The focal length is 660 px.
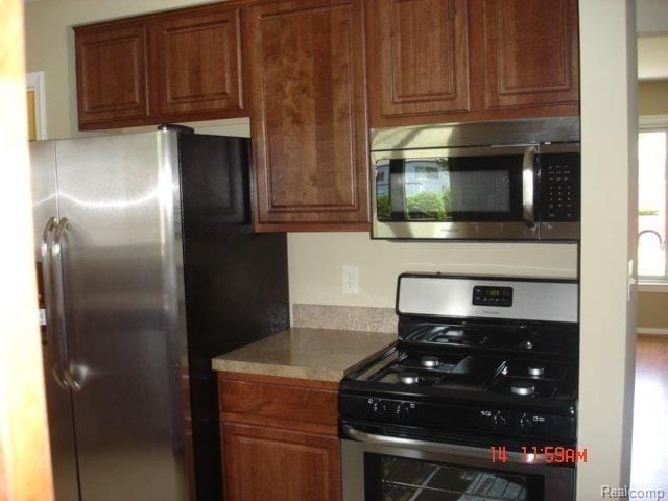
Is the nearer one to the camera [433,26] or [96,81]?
[433,26]

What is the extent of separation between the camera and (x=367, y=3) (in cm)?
233

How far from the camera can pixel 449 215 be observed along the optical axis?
227 cm

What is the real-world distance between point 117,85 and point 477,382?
1.86 meters

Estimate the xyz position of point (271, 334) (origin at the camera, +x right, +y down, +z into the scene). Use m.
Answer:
(-0.26, 0.35, 2.77)

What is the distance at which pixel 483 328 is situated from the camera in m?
2.45

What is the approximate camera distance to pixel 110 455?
7.89 feet

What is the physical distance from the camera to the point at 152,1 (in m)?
2.62

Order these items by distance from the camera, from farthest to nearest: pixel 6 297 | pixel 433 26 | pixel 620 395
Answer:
pixel 433 26 → pixel 620 395 → pixel 6 297

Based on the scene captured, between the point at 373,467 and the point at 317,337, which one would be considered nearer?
the point at 373,467

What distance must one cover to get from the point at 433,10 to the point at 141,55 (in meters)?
1.20

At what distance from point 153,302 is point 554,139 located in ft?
4.69

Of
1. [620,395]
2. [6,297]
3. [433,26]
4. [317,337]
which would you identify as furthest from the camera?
[317,337]

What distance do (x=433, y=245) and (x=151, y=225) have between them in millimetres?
1087

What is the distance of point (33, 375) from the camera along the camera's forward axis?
1.18ft

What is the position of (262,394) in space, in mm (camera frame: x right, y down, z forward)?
(-252, 505, 2326)

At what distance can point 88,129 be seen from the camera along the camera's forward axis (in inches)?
112

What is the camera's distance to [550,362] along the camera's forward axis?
2.34 m

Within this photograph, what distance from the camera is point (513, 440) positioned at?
192 cm

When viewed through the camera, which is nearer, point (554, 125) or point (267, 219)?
point (554, 125)

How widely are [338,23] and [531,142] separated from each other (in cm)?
82

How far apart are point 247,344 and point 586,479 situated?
4.27 feet

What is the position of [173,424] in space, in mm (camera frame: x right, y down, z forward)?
(-556, 603, 2293)
